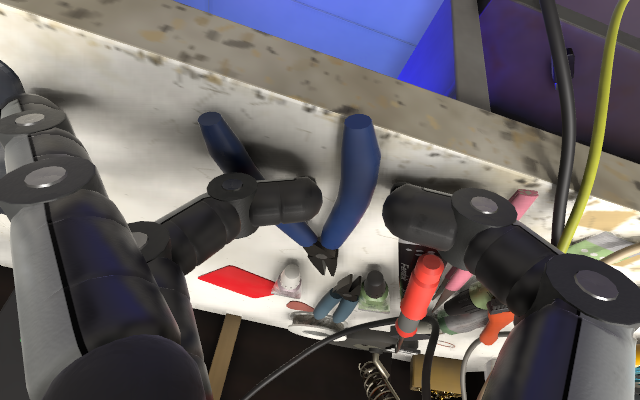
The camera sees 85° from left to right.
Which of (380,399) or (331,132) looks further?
(380,399)

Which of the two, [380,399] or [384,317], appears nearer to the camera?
[384,317]

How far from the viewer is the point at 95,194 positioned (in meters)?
0.07

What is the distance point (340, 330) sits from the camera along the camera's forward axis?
12.91 inches

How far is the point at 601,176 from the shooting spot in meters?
0.12

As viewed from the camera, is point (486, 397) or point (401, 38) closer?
point (486, 397)

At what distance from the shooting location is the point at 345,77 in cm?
11.1

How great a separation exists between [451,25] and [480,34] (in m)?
0.01

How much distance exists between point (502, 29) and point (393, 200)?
135 mm

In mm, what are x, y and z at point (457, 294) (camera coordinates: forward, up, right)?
(219, -59, 86)

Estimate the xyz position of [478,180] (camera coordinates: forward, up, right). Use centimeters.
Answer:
(11.8, 0.7, 5.4)

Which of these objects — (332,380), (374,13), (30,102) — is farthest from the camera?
(374,13)

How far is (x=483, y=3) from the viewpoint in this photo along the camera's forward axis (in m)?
0.18

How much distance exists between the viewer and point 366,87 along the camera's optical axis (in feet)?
0.37

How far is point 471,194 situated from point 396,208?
2.4 centimetres

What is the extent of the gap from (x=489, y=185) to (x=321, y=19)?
88.7 cm

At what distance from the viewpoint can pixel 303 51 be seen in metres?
0.11

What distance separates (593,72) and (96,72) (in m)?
0.24

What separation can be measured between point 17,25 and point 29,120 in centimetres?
2.7

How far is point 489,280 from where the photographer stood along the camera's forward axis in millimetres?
97

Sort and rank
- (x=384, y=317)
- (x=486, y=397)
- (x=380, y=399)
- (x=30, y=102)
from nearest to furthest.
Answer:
(x=486, y=397) < (x=30, y=102) < (x=384, y=317) < (x=380, y=399)

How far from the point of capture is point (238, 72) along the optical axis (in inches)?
3.93

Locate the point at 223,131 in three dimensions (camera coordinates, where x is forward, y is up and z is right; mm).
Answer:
(109, 21, -30)
